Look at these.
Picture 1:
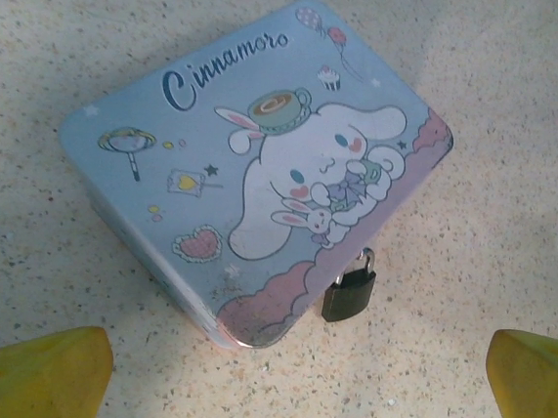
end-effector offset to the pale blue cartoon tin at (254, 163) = left by 0.021 meters, up by 0.012 meters and forward by 0.099 meters
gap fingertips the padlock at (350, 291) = 0.130 meters
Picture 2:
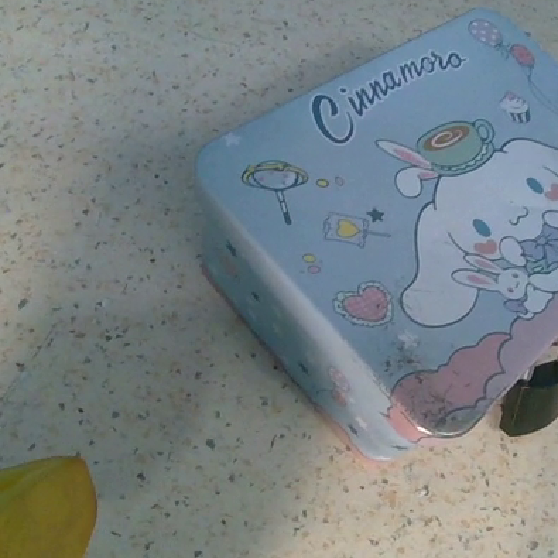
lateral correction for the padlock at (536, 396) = right
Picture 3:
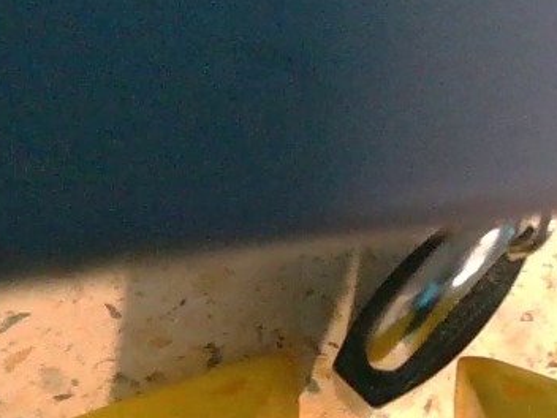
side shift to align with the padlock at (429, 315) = right by 0.008 meters
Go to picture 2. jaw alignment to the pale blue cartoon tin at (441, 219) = right by 0.027 meters and up by 0.005 meters
